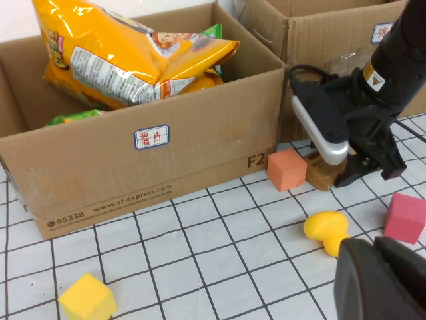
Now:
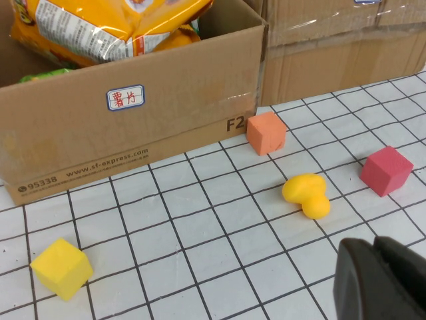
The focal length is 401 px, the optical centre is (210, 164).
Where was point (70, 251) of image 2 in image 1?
[96, 285]
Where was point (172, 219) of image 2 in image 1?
[194, 255]
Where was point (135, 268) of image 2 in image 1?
[158, 304]
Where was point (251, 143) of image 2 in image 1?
[271, 179]
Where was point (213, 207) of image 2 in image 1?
[235, 242]
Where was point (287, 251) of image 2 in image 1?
[310, 290]
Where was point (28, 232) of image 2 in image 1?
[56, 266]
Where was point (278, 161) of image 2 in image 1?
[299, 197]
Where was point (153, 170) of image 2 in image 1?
[176, 205]
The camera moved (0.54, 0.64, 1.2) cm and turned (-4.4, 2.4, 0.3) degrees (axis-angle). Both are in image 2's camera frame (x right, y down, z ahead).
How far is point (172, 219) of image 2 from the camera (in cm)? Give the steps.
In image 1: (194, 255)
Lens distortion: small
Corrected for the turn = (194, 255) rotated by (4.4, -2.4, -0.3) degrees = (178, 223)
Shift in x = 178 - 172 = 6 px, too small to triangulate
Estimated depth ≈ 43.8 cm
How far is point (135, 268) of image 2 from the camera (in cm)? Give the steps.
In image 1: (158, 304)
Lens distortion: small
Corrected for the turn = (158, 304) rotated by (4.4, -2.4, -0.3) degrees = (143, 271)
Shift in x = 143 - 135 = 8 px, too small to triangulate
Estimated depth ≈ 39.7 cm
